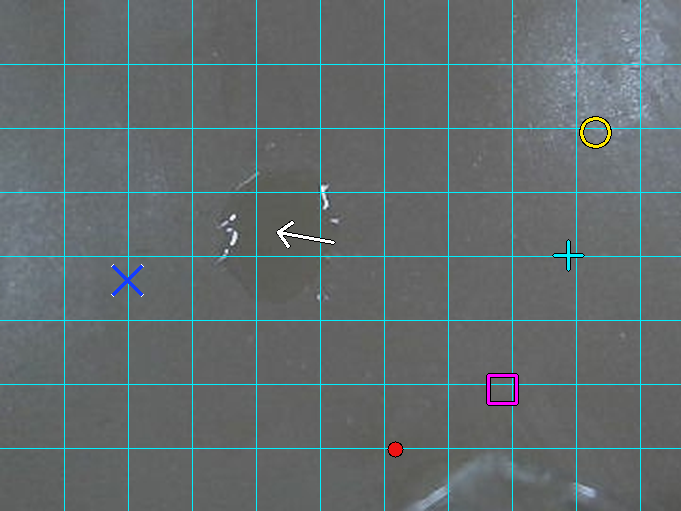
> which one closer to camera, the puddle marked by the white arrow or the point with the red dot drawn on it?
The point with the red dot drawn on it
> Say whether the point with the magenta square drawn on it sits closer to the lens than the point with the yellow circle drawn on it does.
Yes
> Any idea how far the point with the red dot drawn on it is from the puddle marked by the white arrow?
85 millimetres
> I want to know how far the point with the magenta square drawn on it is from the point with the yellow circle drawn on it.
100 millimetres
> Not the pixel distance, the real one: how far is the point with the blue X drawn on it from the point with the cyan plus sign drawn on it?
132 millimetres
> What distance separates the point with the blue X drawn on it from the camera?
271 millimetres
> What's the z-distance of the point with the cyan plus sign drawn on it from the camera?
245 millimetres
